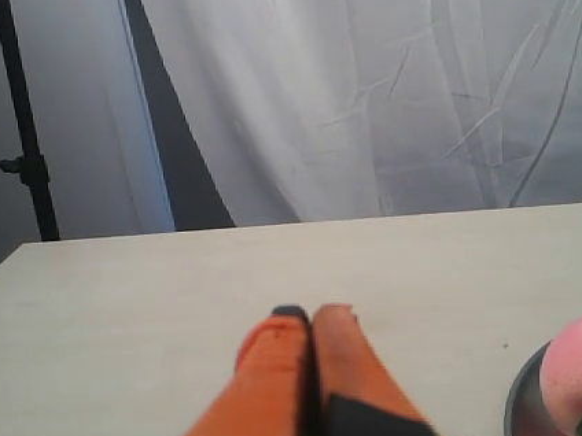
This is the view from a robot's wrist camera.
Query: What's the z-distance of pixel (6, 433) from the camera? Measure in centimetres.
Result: 47.9 centimetres
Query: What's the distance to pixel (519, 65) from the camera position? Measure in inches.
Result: 31.2 inches
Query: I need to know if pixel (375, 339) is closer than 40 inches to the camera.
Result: yes
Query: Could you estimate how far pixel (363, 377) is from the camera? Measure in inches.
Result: 3.6 inches
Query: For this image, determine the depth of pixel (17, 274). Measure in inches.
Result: 28.2 inches
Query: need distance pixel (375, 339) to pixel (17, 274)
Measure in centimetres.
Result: 39.9 centimetres
